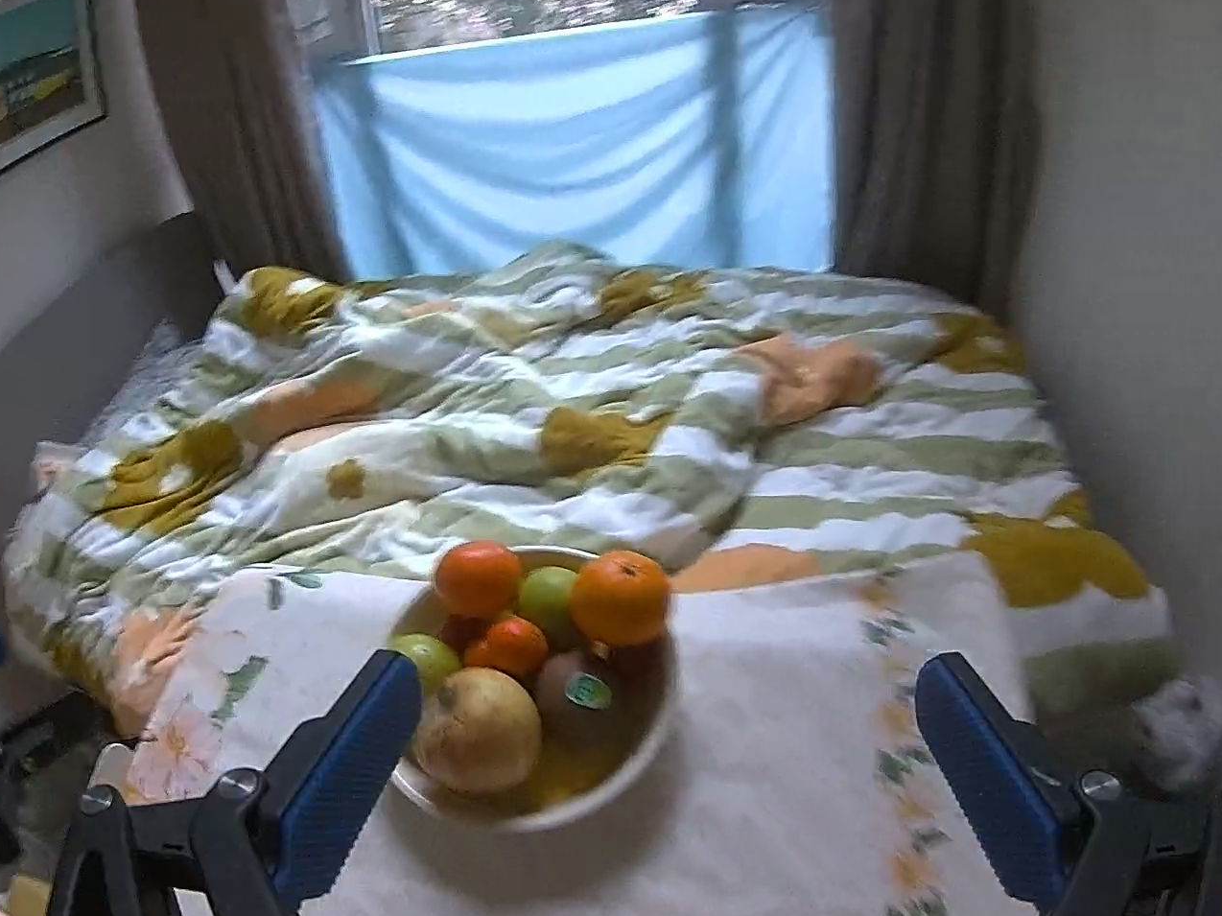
In the photo, the larger orange at [617, 604] appears, relative to the bowl at [425, 617], more to the right.
In the camera's frame, moving the green sticker at [585, 691] to where the larger orange at [617, 604] is takes 2 cm to the right, 5 cm up and 1 cm forward.
